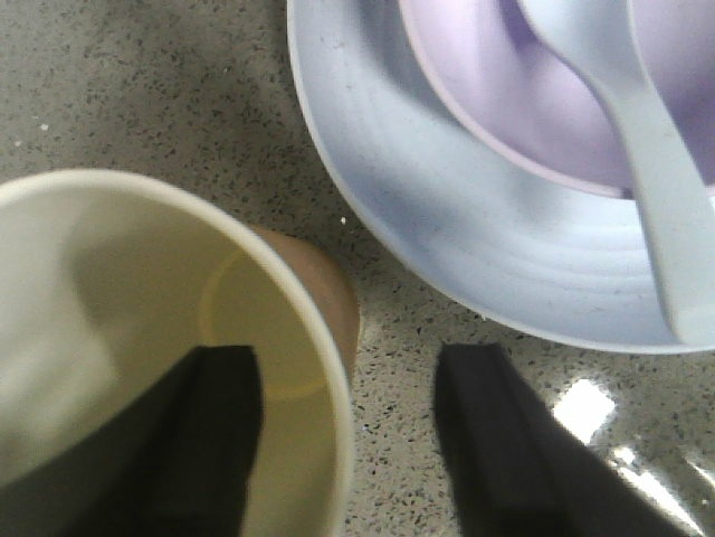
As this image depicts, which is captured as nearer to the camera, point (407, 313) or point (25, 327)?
point (25, 327)

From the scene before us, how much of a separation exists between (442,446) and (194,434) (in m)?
0.047

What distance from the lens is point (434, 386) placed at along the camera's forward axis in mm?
107

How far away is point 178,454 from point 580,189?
11.6 centimetres

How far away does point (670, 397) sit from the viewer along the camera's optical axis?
19.9 cm

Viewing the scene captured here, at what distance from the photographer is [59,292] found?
12.7cm

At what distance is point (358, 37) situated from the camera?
0.655 feet

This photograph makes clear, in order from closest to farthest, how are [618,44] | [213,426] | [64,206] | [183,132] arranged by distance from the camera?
1. [213,426]
2. [64,206]
3. [618,44]
4. [183,132]

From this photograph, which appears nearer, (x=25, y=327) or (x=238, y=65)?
(x=25, y=327)

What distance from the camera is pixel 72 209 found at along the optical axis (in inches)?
4.08

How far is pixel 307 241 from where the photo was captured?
0.710 feet

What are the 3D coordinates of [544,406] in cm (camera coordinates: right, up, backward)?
(3.1, -2.5, -8.7)

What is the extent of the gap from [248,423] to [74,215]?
0.052 meters

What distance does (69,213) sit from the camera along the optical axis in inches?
4.13

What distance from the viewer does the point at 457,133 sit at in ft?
0.659

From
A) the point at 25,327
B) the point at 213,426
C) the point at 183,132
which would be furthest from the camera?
the point at 183,132

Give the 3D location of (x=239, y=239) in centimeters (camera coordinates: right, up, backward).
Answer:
(-1.7, 0.1, -8.7)

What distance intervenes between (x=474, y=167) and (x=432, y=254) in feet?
0.125

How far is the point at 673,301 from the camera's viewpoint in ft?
0.411

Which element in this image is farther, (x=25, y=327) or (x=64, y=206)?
(x=25, y=327)

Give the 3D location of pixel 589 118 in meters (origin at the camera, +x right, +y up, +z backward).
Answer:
(0.081, 0.042, -0.183)

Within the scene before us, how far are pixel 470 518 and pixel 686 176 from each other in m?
0.099

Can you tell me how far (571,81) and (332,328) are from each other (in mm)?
122
